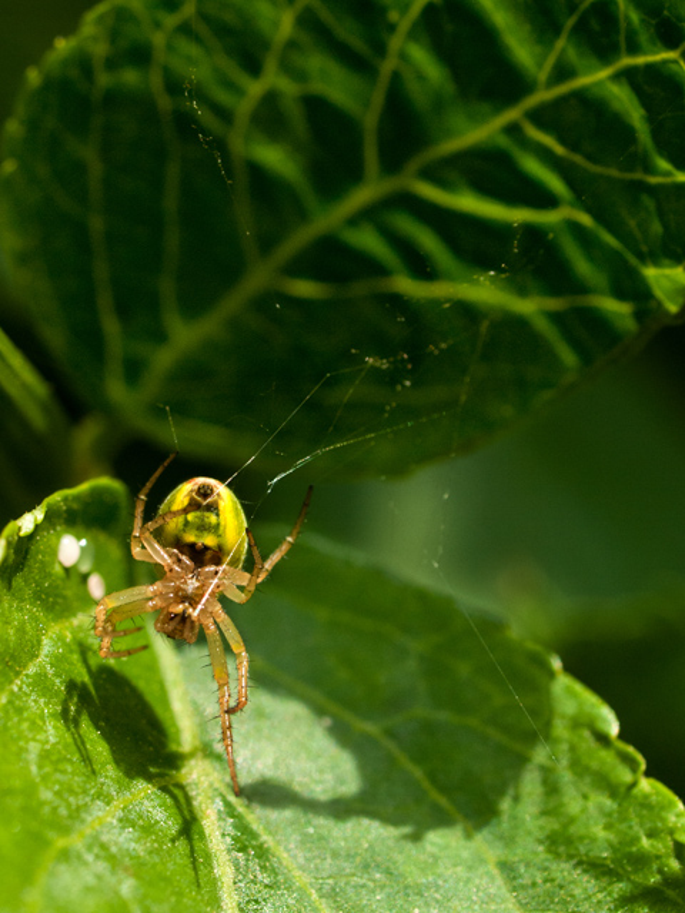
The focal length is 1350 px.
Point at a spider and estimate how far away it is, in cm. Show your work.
Location: (196, 579)
Edge pixels: (173, 454), (236, 793)
Span in the image = √((236 − 173)² + (793 − 454)²) = 345 px
Real span ≈ 1.6 cm
Distance from the camera = focal length × real span ÷ span in the image = 1350 × 1.6 ÷ 345 = 6.3 cm
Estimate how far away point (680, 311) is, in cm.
5.4
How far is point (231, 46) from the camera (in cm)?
5.2
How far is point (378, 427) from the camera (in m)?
0.059
